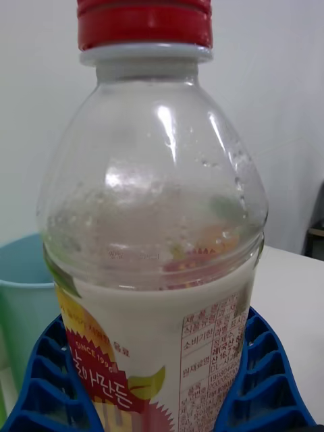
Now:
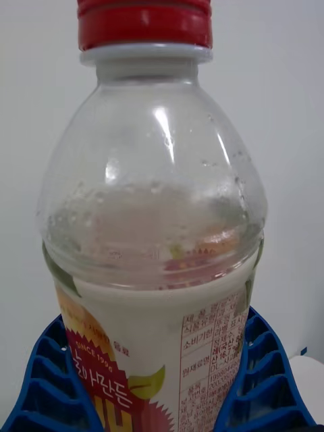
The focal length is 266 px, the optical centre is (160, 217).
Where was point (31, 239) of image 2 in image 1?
[60, 117]
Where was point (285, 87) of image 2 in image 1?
[230, 18]
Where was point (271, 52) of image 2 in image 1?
out of view
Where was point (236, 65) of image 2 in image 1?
out of view
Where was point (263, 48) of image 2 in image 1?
out of view
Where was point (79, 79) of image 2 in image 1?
out of view
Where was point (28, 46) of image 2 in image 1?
out of view
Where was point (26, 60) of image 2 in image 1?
out of view
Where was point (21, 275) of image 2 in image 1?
[55, 144]
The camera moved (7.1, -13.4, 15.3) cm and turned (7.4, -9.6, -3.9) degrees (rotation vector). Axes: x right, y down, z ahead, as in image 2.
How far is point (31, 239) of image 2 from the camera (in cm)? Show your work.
In image 1: (60, 117)
Lens distortion: small
With the camera's turn undone = (60, 117) rotated by (-7.4, 9.6, 3.9) degrees = (116, 154)
Disparity in x = 116 − 31 = 85 px
Pixels from centre = 116 − 160 = -44 px
Depth = (focal length × move right − pixels from centre × move ahead) / disparity = (266 × 7.1 − (-44) × 15.3) / 85 = (1888.6 − (-673.2)) / 85 = 2561.8 / 85 = 30.1 cm
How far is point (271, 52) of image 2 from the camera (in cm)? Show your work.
In image 1: out of view, so can't triangulate
Estimated depth ≈ 44.3 cm
